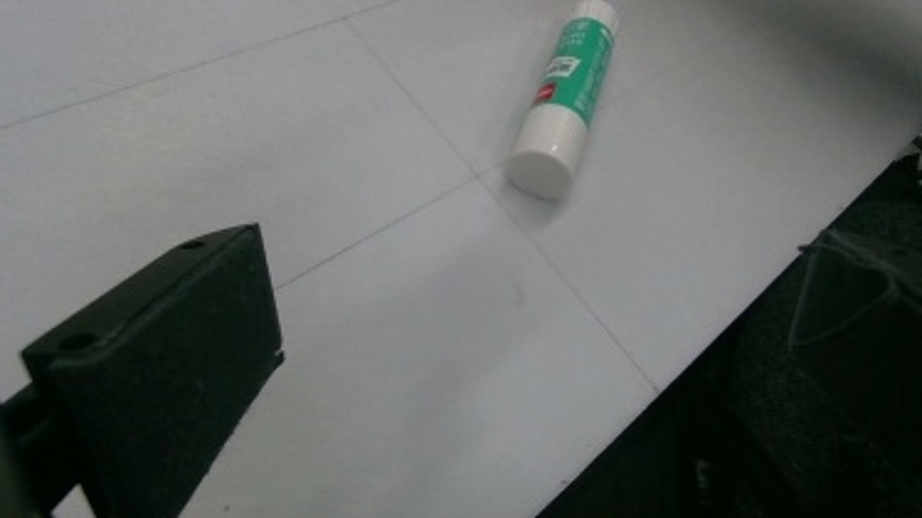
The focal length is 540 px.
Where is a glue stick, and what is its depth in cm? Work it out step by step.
Position in the image: (546, 154)
Endpoints: (540, 87), (593, 107)
Size in pixels = √((593 − 540)² + (107 − 87)²) = 57 px
Real size ≈ 2.2 cm
Distance = focal length × real size ÷ size in pixels = 540 × 2.2 ÷ 57 = 20.8 cm
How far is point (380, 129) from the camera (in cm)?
20.8
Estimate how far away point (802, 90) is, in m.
0.29
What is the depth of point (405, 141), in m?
0.21
